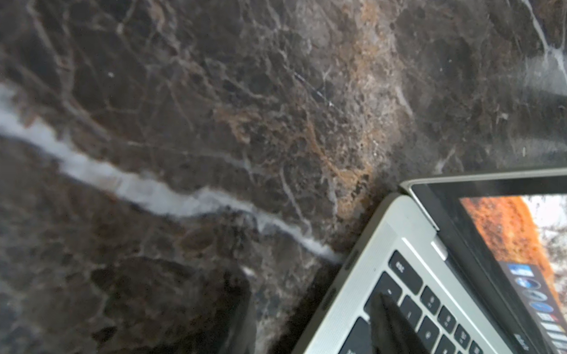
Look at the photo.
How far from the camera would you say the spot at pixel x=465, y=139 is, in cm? 15.7 cm
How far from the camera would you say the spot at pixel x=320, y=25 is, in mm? 104 mm
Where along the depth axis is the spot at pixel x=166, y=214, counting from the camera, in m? 0.089 m
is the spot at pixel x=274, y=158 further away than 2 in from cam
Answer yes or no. Yes
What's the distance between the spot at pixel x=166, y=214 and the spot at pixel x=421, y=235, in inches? 4.0 in
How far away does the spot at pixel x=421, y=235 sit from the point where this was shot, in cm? 13.0 cm
